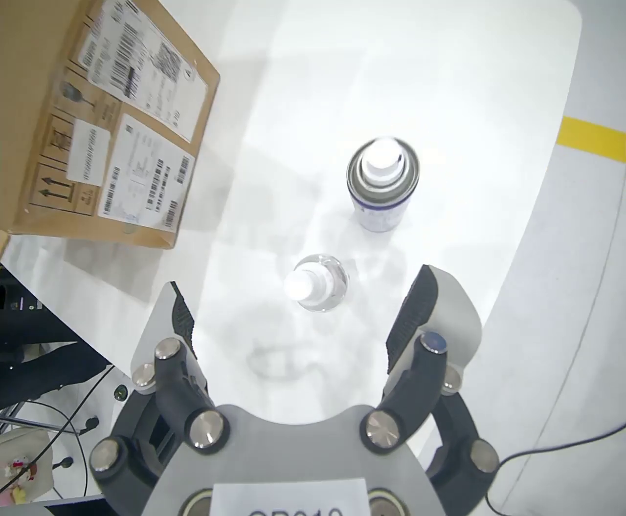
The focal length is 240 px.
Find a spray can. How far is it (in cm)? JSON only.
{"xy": [383, 190], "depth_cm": 14.2}
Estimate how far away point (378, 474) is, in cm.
5.5
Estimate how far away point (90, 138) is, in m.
0.194
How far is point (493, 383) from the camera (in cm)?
63.6
